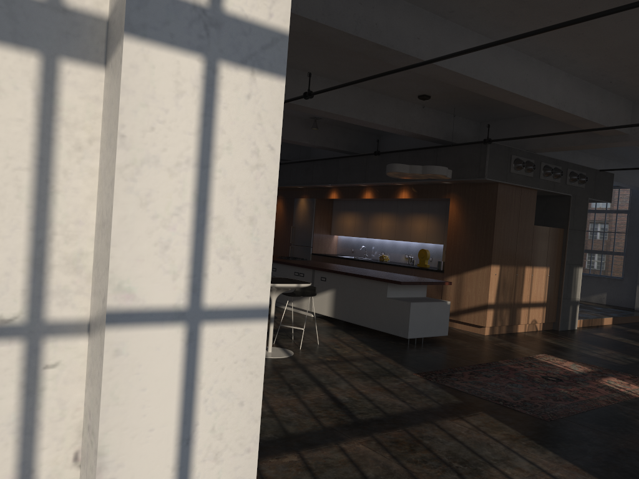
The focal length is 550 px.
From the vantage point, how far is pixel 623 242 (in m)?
17.1

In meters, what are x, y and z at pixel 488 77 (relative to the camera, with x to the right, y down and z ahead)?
(1.67, -2.01, 6.35)

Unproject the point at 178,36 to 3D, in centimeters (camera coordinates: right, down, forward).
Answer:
(-37, -48, 124)

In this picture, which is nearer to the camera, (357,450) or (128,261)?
(128,261)

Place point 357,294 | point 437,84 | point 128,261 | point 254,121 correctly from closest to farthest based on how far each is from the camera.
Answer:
point 128,261, point 254,121, point 437,84, point 357,294

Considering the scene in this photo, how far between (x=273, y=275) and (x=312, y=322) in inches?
82.8

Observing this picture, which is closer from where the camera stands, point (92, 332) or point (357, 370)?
point (92, 332)

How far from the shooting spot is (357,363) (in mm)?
6934

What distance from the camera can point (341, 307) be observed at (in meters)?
9.63

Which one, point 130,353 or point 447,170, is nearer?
point 130,353

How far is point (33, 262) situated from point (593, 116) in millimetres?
8051

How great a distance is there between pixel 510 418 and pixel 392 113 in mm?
5727

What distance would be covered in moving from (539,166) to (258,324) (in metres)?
9.76

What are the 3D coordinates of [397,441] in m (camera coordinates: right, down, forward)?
(0.44, 1.52, 4.40)

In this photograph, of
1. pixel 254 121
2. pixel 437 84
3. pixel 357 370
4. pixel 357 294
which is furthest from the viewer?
pixel 357 294

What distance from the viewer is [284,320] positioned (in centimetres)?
973

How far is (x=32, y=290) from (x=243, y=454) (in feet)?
2.12

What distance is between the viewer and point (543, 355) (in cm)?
833

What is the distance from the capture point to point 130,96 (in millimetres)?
1188

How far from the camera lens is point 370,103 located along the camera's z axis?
9.04 metres

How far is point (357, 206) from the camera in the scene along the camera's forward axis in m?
13.6

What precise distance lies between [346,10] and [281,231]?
34.6ft

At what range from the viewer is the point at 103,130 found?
1.27m
